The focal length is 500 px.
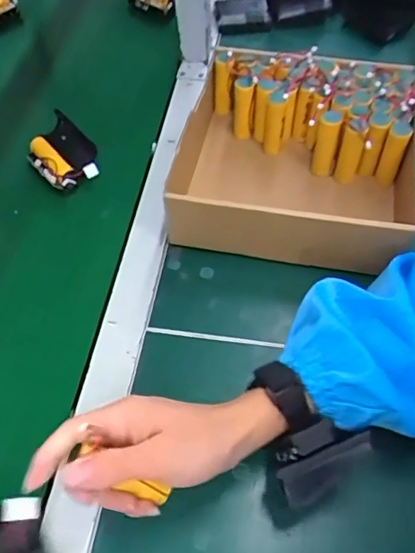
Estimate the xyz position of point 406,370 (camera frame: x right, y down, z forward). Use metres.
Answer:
(0.139, 0.066, 0.349)

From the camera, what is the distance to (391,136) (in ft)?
1.662

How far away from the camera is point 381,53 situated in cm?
69.6

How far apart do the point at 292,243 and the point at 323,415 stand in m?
0.173

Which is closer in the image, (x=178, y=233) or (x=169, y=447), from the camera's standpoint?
(x=169, y=447)

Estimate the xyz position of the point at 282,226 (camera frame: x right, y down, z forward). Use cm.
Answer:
(6.7, -4.5, 45.1)

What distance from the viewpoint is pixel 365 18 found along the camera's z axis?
689 millimetres

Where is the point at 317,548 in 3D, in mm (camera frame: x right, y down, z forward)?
(88, 216, 394)

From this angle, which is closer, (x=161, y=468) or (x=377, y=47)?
(x=161, y=468)

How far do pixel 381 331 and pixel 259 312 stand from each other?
13.8 centimetres

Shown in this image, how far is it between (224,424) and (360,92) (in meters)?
0.384

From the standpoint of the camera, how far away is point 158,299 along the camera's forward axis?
0.480m

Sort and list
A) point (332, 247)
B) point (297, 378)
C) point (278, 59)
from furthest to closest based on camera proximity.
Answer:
point (278, 59)
point (332, 247)
point (297, 378)

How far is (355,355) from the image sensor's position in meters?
0.345

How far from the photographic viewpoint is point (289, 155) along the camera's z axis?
0.574 m

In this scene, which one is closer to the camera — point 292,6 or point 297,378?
point 297,378

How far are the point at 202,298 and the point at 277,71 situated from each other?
0.888 feet

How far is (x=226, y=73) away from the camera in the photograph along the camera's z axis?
22.32 inches

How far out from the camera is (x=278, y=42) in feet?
2.476

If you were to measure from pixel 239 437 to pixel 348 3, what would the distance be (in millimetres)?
631

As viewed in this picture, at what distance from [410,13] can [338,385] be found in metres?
0.597

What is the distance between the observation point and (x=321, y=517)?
402 mm

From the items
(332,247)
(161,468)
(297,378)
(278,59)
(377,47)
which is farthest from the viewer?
(377,47)
